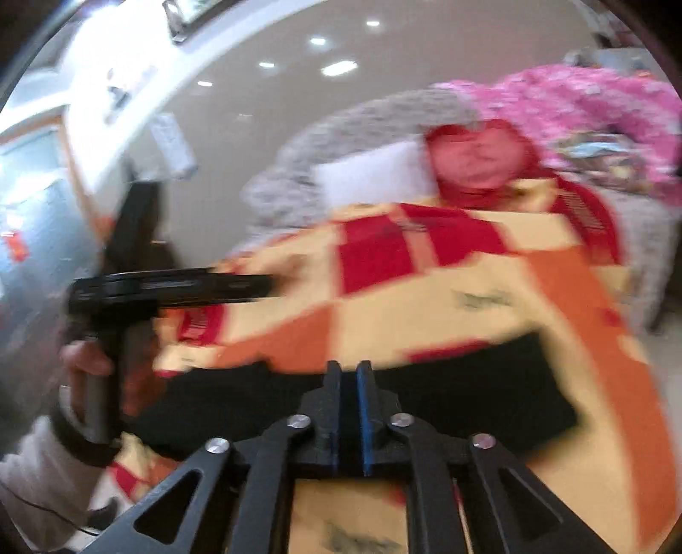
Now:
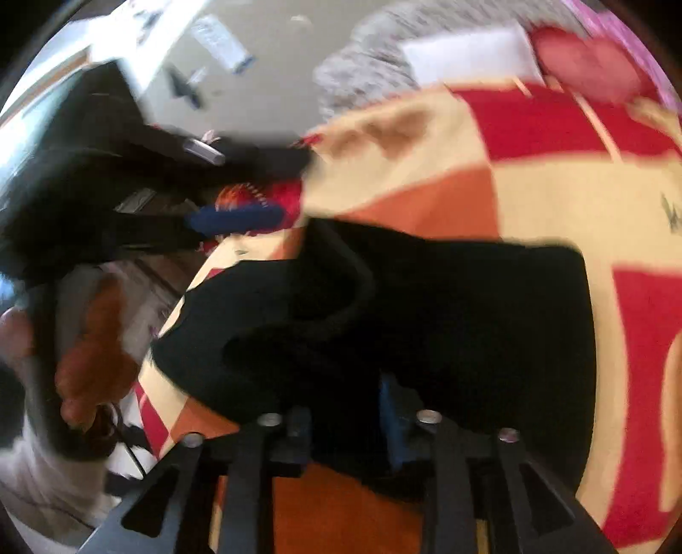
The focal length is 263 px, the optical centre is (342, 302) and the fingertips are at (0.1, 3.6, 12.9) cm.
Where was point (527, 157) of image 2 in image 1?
[368, 287]
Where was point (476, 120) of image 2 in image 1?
[338, 260]
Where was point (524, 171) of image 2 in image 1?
[365, 299]
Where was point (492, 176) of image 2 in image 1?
[343, 307]
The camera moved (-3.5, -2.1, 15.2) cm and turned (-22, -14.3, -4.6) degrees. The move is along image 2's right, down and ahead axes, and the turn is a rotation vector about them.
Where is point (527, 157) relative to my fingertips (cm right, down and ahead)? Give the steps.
Match in image 1: (368, 287)
Lens distortion: too large to triangulate
Depth ≈ 15.7 cm
Right of the camera ≈ 15.7 cm
Down from the camera ≈ -12.4 cm
Offset = (right, down, depth) - fingertips = (15.7, -12.4, 15.7) - (0.1, 3.6, 12.9) = (15.6, -16.0, 2.8) cm
Between the fingers? no
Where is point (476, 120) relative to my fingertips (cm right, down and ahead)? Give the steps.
Match in image 1: (338, 260)
Lens distortion: too large to triangulate
Depth ≈ 19.2 cm
Right of the camera ≈ 13.5 cm
Down from the camera ≈ -18.4 cm
Offset = (right, down, depth) - fingertips = (13.5, -18.4, 19.2) - (0.1, 3.6, 12.9) = (13.4, -22.0, 6.3) cm
Between the fingers? no
